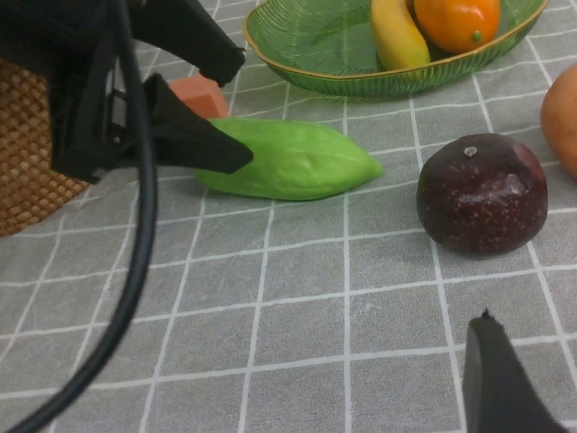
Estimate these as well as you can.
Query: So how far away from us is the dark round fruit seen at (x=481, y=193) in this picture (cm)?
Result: 24.7 centimeters
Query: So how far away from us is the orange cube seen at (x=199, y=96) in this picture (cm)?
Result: 41.0 centimeters
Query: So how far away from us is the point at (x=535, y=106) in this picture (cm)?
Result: 35.5 centimeters
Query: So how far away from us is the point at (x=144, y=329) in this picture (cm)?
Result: 30.3 centimeters
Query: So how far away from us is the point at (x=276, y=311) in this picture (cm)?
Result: 28.6 centimeters
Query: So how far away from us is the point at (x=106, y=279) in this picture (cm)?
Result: 34.2 centimeters
